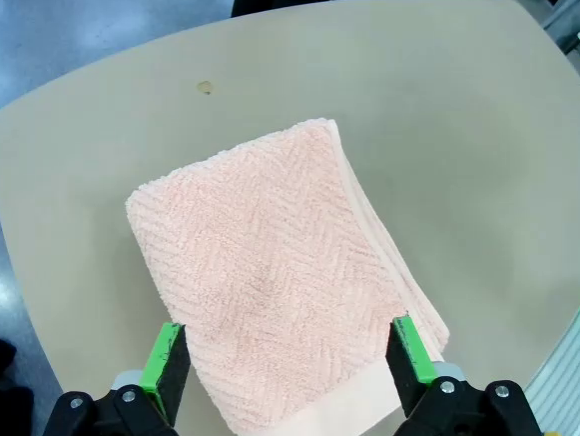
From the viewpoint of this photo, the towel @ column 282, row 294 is 266 mm away.
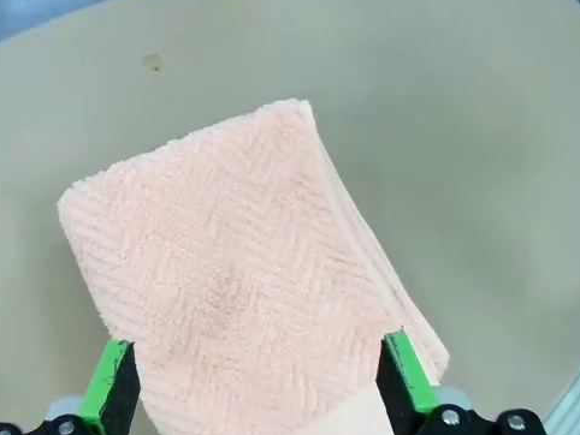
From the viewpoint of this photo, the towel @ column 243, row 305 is 267 mm away.
